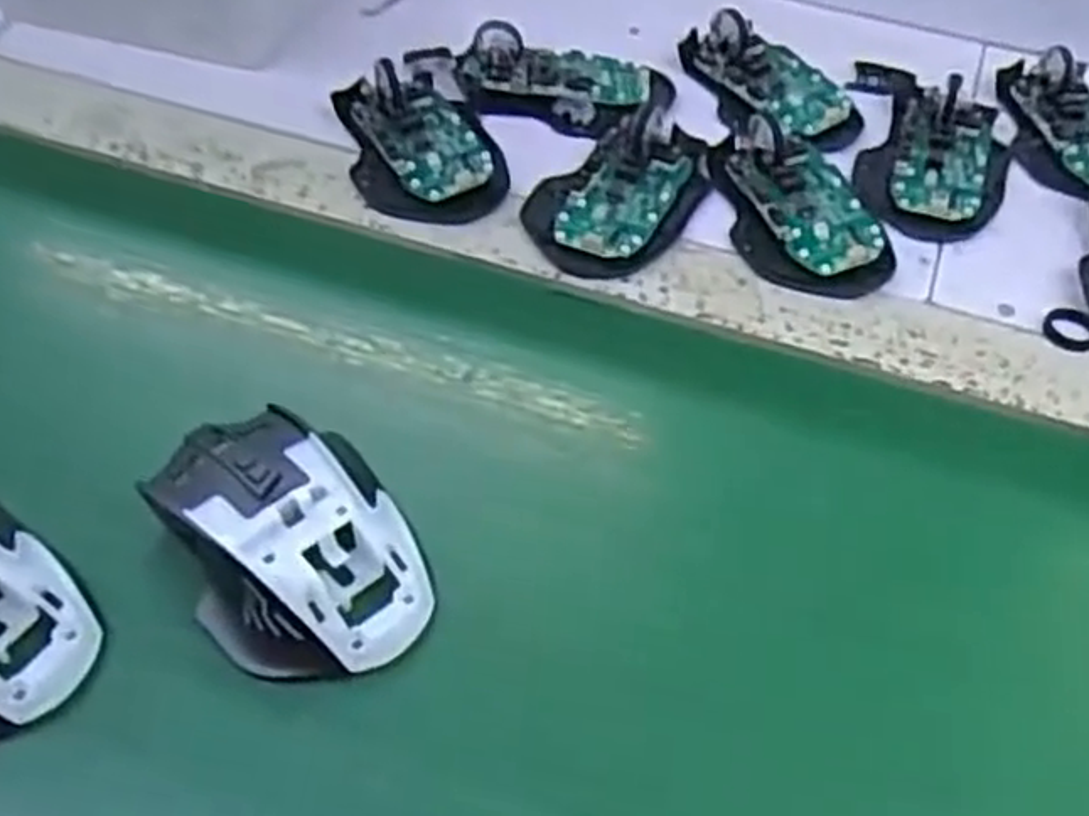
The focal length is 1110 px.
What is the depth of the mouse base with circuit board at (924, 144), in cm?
58.2
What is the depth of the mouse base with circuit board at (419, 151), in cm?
54.9
